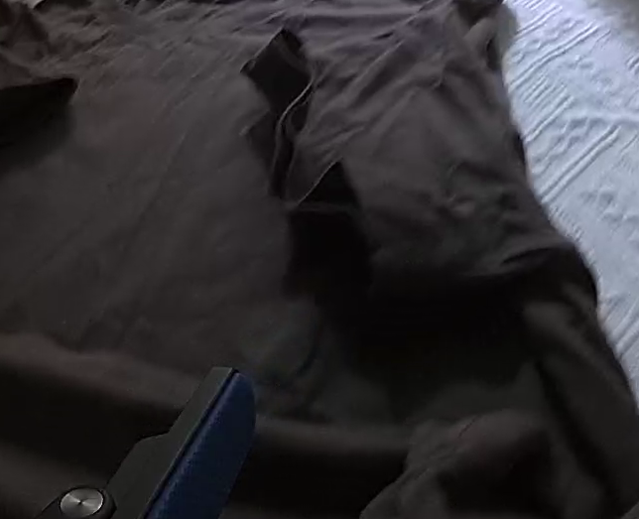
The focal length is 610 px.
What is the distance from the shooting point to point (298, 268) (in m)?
0.236

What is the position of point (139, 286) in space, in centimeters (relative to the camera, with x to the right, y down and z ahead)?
(-7.4, 1.1, 24.3)

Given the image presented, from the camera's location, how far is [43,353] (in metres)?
0.212

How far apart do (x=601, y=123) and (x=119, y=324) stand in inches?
9.37

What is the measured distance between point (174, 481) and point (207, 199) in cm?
19.4

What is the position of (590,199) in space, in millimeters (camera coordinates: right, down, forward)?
(114, -25, 240)

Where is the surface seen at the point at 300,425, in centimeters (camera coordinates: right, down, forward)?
(-0.7, 4.9, 17.7)

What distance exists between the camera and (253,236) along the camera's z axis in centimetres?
25.1

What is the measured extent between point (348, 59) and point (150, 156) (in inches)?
4.68

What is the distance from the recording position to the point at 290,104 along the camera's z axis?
10.90 inches

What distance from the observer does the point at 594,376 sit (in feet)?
0.565

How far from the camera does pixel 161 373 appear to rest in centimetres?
21.4

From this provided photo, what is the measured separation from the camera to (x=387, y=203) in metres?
0.205

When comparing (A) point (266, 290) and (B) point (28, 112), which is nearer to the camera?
(A) point (266, 290)

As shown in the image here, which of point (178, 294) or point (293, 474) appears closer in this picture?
point (293, 474)

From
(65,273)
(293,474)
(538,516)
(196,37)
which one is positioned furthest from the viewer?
(196,37)

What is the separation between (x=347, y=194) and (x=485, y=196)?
0.181 feet

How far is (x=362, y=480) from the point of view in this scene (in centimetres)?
16.7

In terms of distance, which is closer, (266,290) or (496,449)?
(496,449)

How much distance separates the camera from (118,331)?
0.231 m

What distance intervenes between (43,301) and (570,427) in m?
0.211

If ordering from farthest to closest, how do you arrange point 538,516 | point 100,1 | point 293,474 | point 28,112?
point 100,1 > point 28,112 > point 293,474 > point 538,516

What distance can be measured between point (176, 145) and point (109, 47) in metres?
0.134
